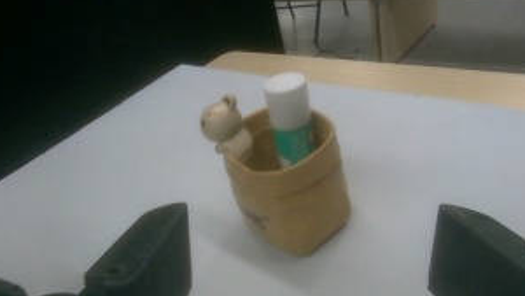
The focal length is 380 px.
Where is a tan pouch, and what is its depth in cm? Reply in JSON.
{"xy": [293, 198], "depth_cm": 22.8}
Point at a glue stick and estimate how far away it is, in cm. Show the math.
Pixel: (286, 88)
Edge pixels: (271, 122), (311, 115)
Span in the image = sqrt((311 - 271)**2 + (122 - 115)**2) = 41 px
Real span ~ 2.5 cm
Distance = focal length * real span / span in the image = 380 * 2.5 / 41 = 23.2 cm
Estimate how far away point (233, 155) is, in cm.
23.7
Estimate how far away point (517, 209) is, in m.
0.25
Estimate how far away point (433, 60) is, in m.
1.78
